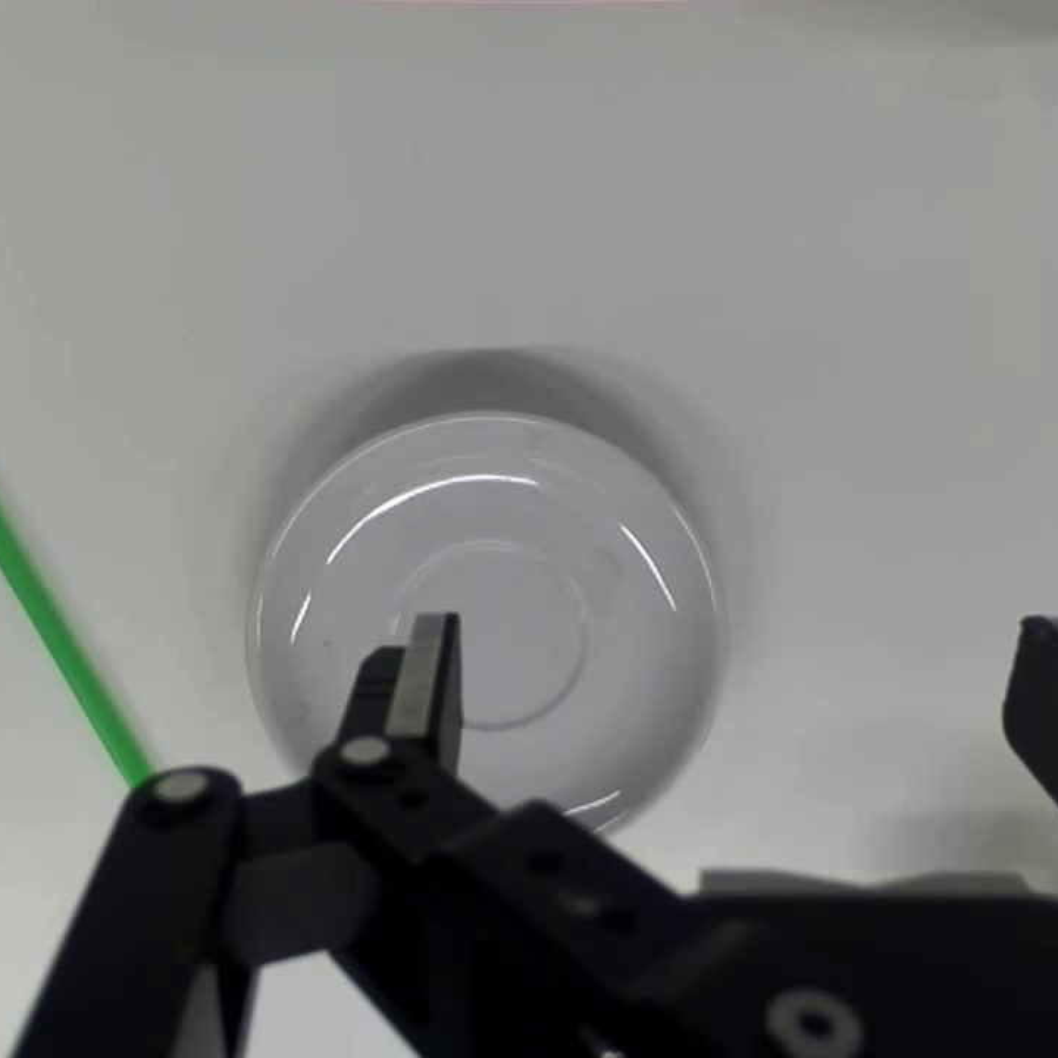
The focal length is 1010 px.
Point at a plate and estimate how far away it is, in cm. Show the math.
Position in the image: (491, 519)
Opposite edges: (262, 563), (721, 652)
Span in pixels = sqrt((721 - 262)**2 + (652 - 563)**2) = 468 px
True span ~ 14.6 cm
Distance from the camera = focal length * true span / span in pixels = 1010 * 14.6 / 468 = 31.5 cm
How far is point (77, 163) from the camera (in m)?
0.288
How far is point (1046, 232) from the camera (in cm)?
29.6
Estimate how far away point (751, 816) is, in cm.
33.4
